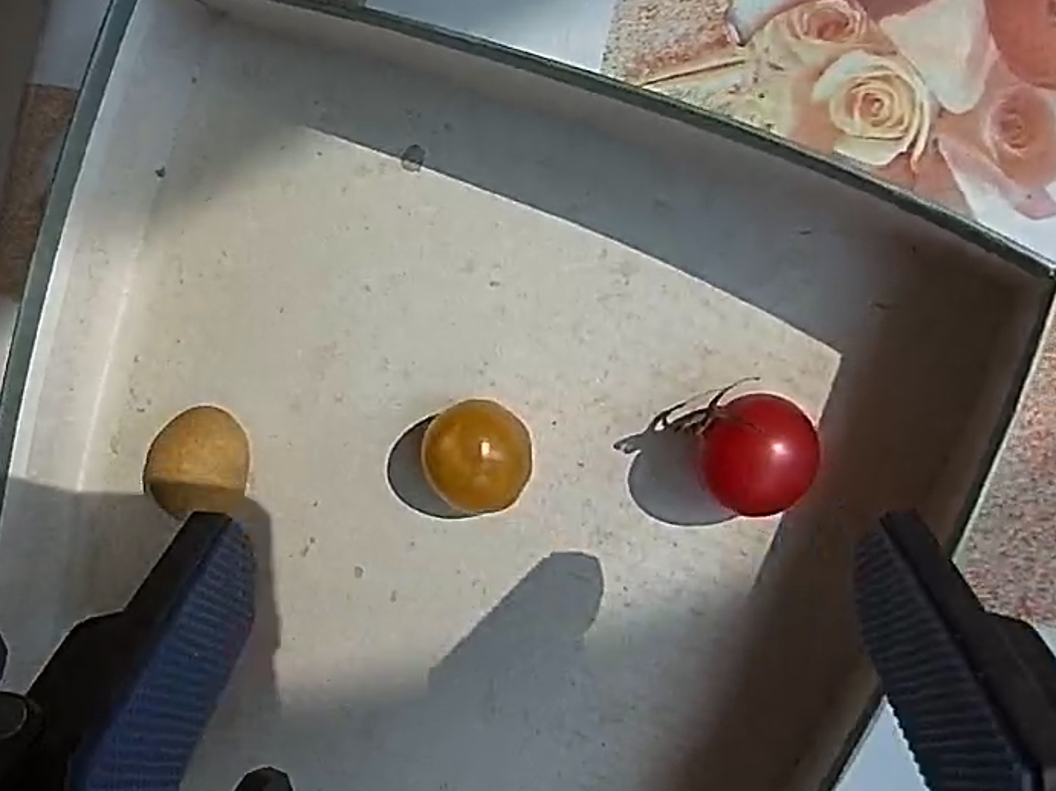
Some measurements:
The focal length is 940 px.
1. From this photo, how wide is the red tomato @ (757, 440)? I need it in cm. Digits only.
2.2
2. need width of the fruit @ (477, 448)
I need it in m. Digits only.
0.022
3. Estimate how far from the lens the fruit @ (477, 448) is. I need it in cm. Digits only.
18.0
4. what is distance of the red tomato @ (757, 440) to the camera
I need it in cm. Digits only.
16.2
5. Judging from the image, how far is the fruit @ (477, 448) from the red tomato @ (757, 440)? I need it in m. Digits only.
0.054
